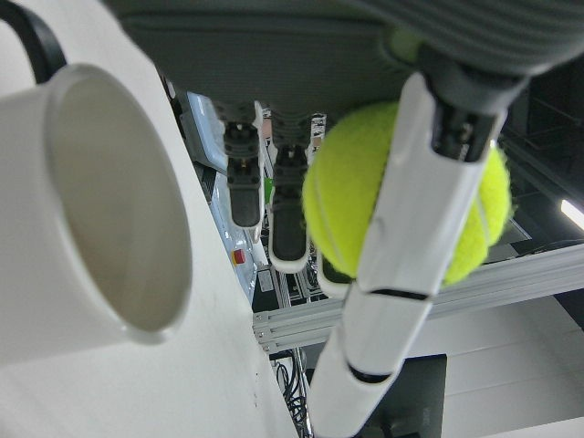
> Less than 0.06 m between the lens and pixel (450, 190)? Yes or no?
no
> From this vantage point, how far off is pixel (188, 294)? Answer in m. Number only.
0.176
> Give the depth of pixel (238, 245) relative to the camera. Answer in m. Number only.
0.902
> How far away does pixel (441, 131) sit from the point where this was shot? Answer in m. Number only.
0.071
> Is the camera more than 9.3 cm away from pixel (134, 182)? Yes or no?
yes
